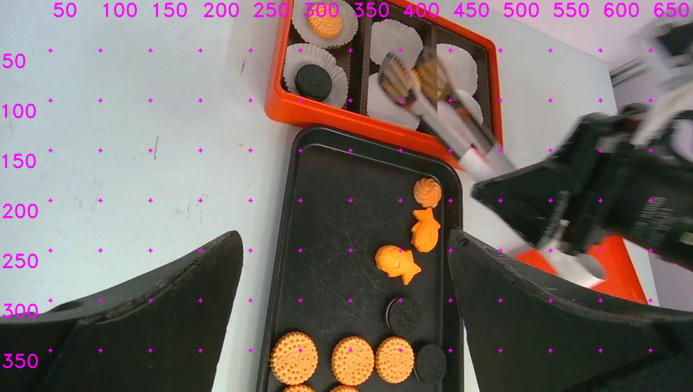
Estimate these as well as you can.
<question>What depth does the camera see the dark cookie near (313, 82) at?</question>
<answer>Somewhere near 430mm.</answer>
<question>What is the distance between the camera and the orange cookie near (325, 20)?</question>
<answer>The orange cookie near (325, 20) sits about 461mm away.</answer>
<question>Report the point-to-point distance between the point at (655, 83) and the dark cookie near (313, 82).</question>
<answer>It's about 788mm.</answer>
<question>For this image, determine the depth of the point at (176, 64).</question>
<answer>Looks like 384mm.</answer>
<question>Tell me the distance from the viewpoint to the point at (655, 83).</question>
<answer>I'd say 755mm.</answer>
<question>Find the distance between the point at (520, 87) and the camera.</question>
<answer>The point at (520, 87) sits about 631mm away.</answer>
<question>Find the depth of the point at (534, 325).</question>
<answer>Its depth is about 80mm.</answer>
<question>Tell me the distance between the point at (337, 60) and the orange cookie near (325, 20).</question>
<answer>The distance is about 60mm.</answer>
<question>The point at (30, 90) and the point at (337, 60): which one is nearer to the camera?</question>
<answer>Pretty sure it's the point at (30, 90).</answer>
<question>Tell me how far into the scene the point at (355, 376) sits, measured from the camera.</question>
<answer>It's about 369mm away.</answer>
